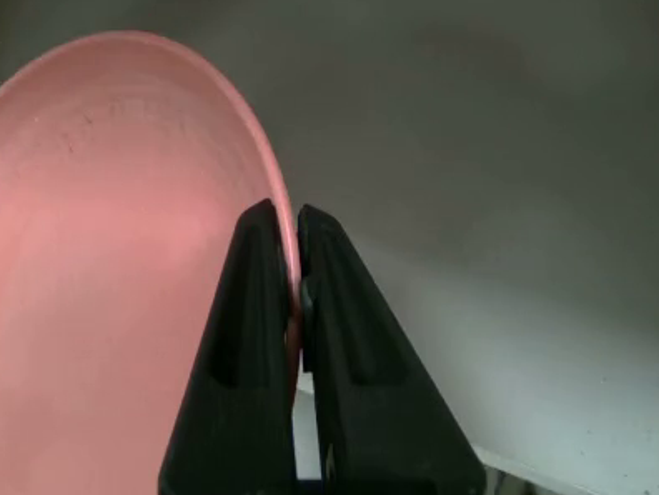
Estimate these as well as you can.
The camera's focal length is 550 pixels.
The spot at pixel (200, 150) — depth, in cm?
13.9 centimetres
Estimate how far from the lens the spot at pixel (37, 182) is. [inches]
6.3 inches
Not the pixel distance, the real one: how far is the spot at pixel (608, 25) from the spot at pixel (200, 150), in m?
0.331 metres
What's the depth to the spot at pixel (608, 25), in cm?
36.8 centimetres
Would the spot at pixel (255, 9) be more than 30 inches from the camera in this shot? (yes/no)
no
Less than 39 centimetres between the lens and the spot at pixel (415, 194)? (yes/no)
yes
